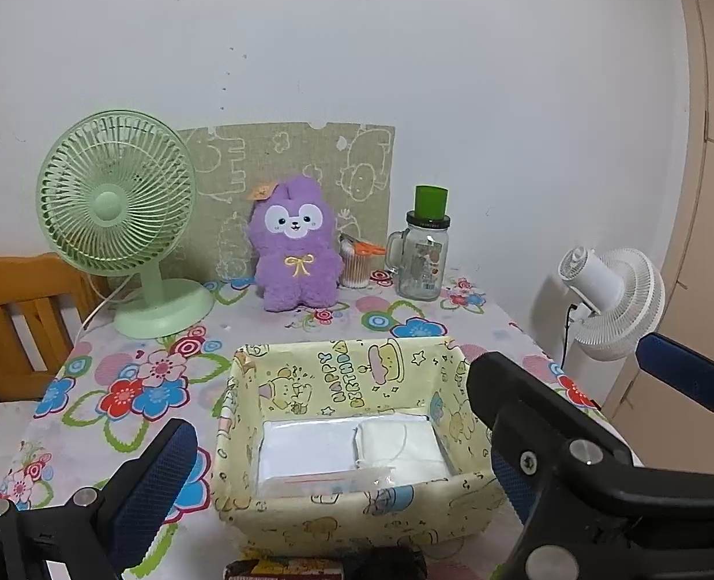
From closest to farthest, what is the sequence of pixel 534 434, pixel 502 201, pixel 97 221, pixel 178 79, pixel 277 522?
1. pixel 534 434
2. pixel 277 522
3. pixel 97 221
4. pixel 178 79
5. pixel 502 201

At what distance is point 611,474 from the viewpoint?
42 mm

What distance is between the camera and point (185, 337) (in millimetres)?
461

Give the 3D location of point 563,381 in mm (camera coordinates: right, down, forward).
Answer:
(281, 117, 409)

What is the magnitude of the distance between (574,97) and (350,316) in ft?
2.404

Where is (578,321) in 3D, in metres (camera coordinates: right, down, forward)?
(0.519, 0.062, 0.713)

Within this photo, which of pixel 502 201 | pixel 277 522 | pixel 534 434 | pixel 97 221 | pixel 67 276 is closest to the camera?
pixel 534 434

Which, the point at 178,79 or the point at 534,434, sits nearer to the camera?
the point at 534,434

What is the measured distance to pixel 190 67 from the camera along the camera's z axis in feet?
1.504

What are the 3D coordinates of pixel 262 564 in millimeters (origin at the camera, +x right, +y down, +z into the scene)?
(-59, 171, 168)

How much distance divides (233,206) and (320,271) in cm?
20.8

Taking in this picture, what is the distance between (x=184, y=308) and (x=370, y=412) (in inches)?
13.27

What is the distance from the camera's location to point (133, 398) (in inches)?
13.47

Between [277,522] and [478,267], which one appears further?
[478,267]

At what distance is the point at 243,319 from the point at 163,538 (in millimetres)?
350

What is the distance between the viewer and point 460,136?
631 millimetres

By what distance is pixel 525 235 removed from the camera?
0.763 m

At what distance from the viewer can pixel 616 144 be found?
70.9 cm

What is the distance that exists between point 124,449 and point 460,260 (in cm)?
69.6

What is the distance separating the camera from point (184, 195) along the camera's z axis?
1.269 ft

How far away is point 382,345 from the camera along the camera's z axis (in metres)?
0.307

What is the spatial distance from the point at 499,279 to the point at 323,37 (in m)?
0.638

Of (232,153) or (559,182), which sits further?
(559,182)
